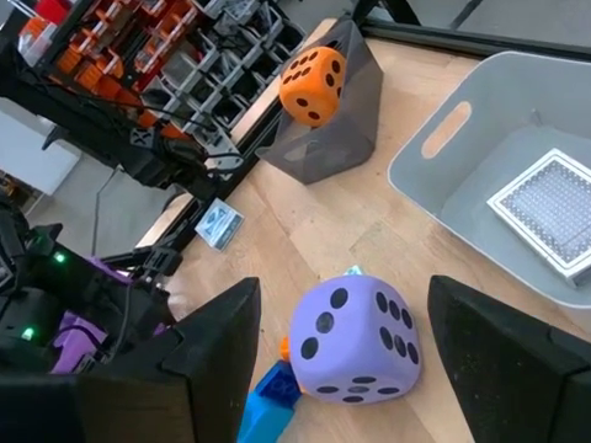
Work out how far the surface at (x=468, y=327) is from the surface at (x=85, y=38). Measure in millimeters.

2428 mm

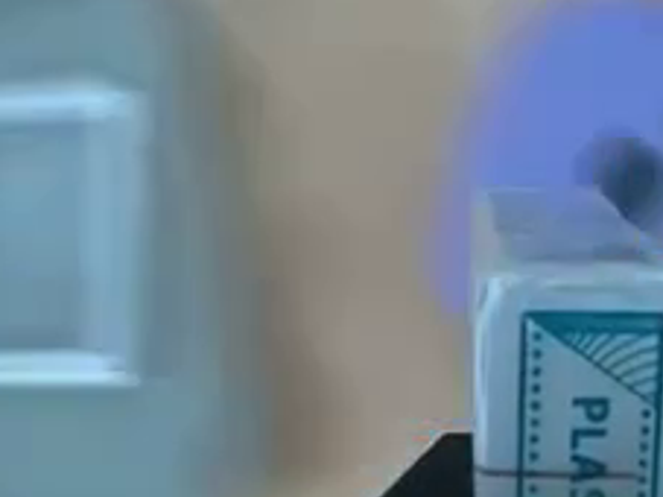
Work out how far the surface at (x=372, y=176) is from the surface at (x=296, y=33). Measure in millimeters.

54 mm

